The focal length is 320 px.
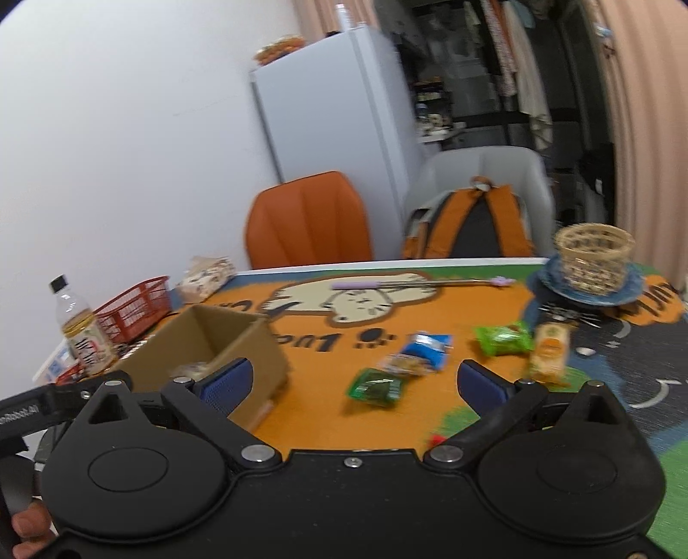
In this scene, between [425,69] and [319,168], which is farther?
[425,69]

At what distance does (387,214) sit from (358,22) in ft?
3.249

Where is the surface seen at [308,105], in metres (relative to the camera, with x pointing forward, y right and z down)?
(1.119, -0.177, -0.701)

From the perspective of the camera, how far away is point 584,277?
1.098ft

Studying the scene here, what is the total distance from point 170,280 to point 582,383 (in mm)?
1049

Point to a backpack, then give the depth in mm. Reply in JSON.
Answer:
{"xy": [469, 224], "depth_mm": 782}

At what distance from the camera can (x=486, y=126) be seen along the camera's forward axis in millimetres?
2719

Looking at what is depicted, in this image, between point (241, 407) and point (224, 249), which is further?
point (224, 249)

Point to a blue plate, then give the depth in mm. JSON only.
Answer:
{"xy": [572, 291], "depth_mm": 345}

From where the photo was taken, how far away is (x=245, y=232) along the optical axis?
3.890 ft

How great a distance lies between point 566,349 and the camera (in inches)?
10.79

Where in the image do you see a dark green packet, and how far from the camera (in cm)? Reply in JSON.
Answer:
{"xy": [376, 385], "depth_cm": 30.0}

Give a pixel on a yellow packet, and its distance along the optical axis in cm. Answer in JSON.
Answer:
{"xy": [548, 351], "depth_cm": 27.7}

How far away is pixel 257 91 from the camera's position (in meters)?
1.198

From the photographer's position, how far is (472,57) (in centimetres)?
250.2

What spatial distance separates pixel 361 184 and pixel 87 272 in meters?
1.005

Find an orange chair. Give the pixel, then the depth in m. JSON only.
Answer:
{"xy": [308, 219], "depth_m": 1.224}

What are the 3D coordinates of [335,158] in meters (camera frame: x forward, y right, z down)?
(1.194, -0.070, -0.489)

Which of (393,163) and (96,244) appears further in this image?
(393,163)

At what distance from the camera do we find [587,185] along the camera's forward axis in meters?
1.328

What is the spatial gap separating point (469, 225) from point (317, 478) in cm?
81.3

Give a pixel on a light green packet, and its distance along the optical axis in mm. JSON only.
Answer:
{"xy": [503, 338], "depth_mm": 320}

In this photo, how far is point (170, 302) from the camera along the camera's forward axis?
27.81 inches
